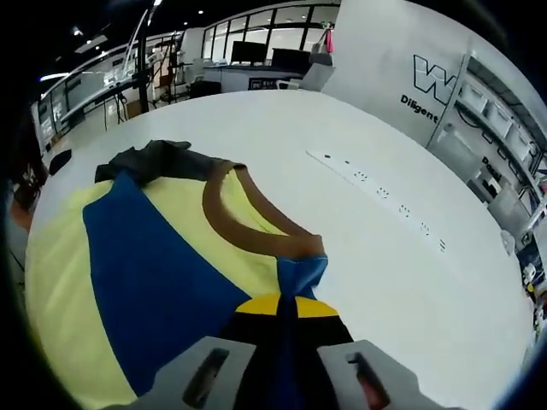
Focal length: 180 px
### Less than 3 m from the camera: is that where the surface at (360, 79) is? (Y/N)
Y

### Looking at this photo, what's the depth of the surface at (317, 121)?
0.390 m

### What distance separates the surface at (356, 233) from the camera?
0.175 m

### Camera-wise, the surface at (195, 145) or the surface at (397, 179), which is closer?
the surface at (195, 145)

